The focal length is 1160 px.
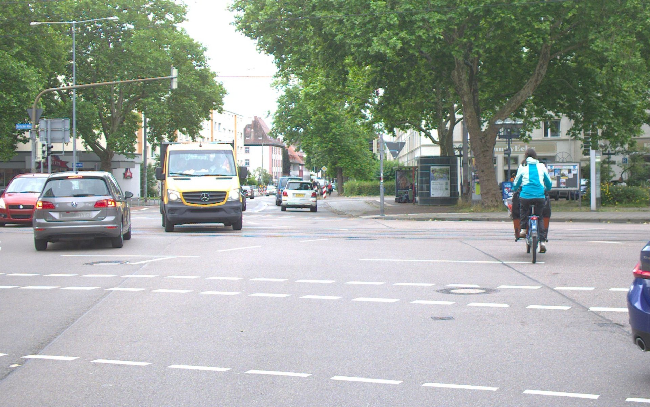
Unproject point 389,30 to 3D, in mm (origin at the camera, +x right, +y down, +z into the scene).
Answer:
(2571, -6450, 44591)

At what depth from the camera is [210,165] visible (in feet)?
104

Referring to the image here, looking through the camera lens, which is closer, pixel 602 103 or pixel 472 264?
pixel 472 264

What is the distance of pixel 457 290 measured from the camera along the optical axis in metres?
14.9

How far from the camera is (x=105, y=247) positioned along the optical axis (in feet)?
77.8

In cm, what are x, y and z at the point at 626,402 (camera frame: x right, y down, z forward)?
(208, 139, 797)

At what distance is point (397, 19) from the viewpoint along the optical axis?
43928 mm

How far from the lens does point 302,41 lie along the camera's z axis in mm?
51731

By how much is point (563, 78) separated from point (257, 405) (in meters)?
50.9

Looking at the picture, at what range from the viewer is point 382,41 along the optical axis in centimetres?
4628

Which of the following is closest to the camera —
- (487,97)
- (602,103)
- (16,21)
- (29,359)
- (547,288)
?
(29,359)

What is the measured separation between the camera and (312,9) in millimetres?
47871

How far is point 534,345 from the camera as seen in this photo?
10.4 metres

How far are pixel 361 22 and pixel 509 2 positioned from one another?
5.68 metres

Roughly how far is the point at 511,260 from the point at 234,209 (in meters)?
11.3

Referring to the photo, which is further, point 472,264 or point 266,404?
point 472,264

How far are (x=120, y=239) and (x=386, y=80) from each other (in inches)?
1692

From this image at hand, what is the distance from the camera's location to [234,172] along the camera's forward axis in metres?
29.8

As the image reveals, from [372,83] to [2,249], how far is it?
44.7m

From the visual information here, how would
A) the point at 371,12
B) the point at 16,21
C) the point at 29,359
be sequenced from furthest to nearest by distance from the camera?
the point at 16,21, the point at 371,12, the point at 29,359

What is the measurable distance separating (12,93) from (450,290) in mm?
53918

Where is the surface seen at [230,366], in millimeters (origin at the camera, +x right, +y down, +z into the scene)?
(-750, 1341, 9380)

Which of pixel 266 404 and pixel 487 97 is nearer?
pixel 266 404
